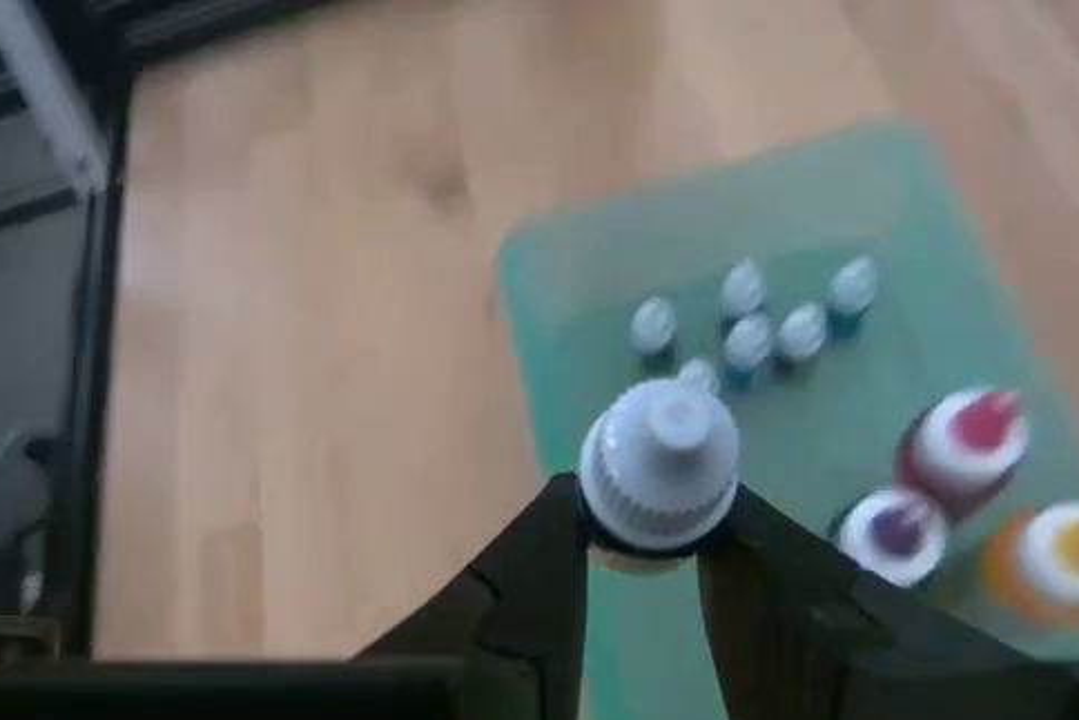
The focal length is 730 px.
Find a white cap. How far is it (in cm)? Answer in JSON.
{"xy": [658, 466], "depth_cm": 7.4}
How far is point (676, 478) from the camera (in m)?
0.075
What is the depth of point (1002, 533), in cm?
22.1
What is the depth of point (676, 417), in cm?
7.3
